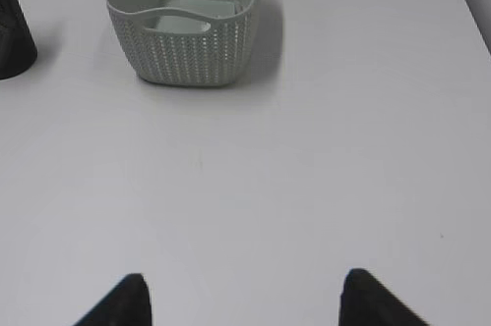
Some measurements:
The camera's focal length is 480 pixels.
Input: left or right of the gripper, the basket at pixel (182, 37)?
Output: left
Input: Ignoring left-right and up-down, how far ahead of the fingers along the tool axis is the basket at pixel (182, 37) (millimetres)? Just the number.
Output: 388
